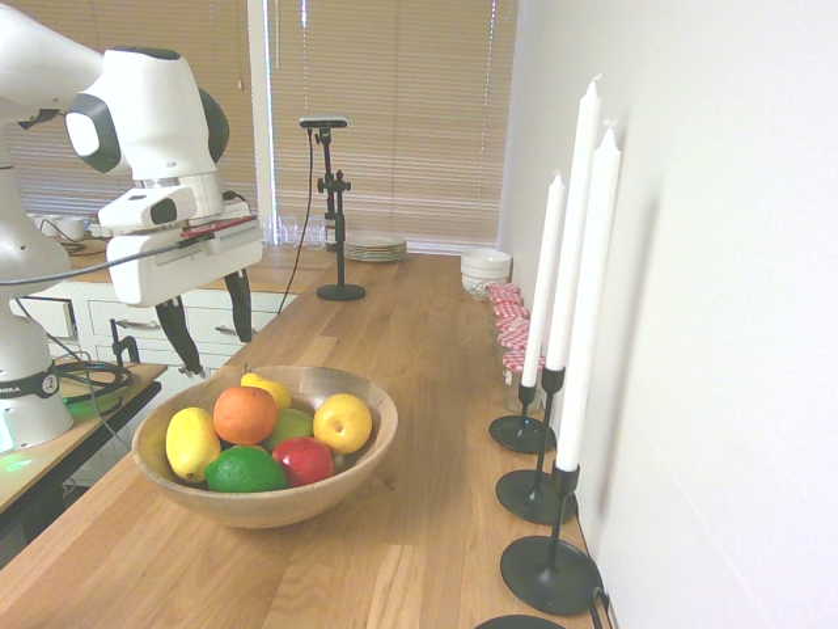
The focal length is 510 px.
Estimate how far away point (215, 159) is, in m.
0.669
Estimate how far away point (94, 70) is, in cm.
67.9
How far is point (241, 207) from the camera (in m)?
0.643
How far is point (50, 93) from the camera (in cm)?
67.2
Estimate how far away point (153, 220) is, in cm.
51.2
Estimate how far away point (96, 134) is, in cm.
53.6
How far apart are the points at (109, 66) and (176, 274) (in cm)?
21.5
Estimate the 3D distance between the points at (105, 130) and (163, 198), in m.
0.100
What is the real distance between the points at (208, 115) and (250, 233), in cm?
15.2
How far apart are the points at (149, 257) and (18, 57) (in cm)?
36.1
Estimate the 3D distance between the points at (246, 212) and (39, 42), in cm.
33.7
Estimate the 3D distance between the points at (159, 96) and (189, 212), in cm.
11.6
